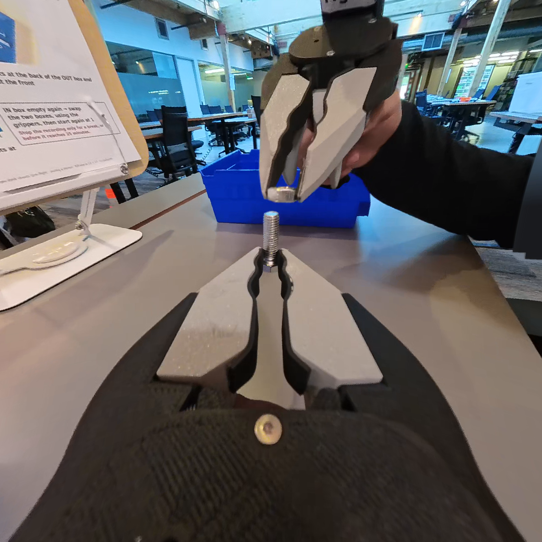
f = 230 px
pixel (x=342, y=299) depth (from camera) - 9.2 cm
pixel (x=121, y=173) compared to pixel (x=61, y=414), nearer - pixel (x=61, y=414)
pixel (x=124, y=100) or pixel (x=356, y=353) farther away - pixel (x=124, y=100)
